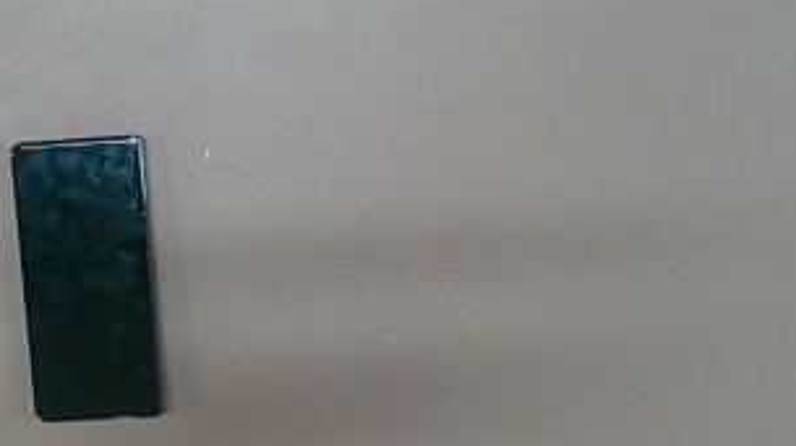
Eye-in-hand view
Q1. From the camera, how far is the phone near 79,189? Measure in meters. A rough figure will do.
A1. Approximately 0.54 m

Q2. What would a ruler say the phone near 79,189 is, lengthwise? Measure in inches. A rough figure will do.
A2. Approximately 6 in

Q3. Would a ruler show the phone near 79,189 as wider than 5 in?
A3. No

